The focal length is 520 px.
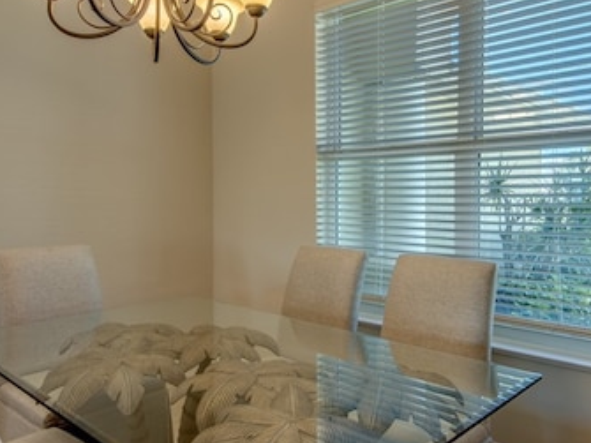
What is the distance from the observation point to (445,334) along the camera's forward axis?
1.90 meters

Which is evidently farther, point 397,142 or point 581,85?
point 397,142

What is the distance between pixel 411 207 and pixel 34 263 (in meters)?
1.76

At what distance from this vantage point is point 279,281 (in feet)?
10.3

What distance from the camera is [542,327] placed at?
2.14 metres

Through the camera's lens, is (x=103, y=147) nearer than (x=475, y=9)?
No

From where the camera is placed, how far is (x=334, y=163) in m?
2.90

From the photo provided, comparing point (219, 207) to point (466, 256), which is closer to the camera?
point (466, 256)

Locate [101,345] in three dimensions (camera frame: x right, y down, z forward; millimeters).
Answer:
(-691, 442, 1930)

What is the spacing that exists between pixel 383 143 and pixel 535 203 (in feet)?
2.75

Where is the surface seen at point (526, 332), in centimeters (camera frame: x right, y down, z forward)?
(101, 48, 222)

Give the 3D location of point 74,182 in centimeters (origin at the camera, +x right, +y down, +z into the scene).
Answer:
(-122, -22, 298)

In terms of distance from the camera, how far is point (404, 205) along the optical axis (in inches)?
102

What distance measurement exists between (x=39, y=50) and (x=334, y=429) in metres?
2.54

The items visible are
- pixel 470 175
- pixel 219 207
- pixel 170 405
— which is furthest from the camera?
pixel 219 207

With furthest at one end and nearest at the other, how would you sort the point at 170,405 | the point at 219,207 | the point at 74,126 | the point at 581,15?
1. the point at 219,207
2. the point at 74,126
3. the point at 581,15
4. the point at 170,405

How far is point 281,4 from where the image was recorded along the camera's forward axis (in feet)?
10.1

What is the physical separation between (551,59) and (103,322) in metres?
2.18

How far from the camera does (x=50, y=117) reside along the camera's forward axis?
2.88 metres

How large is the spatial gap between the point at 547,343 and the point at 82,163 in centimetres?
256

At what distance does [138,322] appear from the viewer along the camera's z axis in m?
2.27

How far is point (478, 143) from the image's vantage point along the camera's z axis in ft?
7.53

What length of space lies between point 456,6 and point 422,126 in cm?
57
